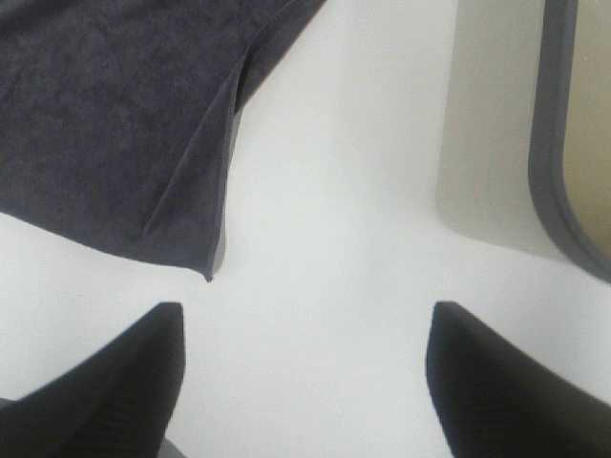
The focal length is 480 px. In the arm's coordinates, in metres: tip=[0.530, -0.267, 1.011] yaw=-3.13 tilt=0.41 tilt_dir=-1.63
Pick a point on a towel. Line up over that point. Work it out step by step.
Towel: pixel (123, 123)
Spot straight below the gripper: (287, 264)
Error right in the picture: about -0.132 m
Error up in the picture: about 0.114 m
Picture right, in the arm's axes = (cos(yaw), sin(yaw)) = (cos(-3.13), sin(-3.13)) = (-1.000, -0.012)
Picture up, in the arm's axes = (-sin(yaw), cos(yaw)) = (0.012, -1.000)
Move = error right * picture right + error up * picture up = -0.132 * (-1.000, -0.012) + 0.114 * (0.012, -1.000) = (0.133, -0.112) m
Target = tip + move = (0.530, -0.267) + (0.133, -0.112) = (0.663, -0.379) m
Distance to move = sqrt(0.133^2 + (-0.112)^2) = 0.174 m
Lined up already (within 0.02 m)? 0.174 >= 0.02, so no
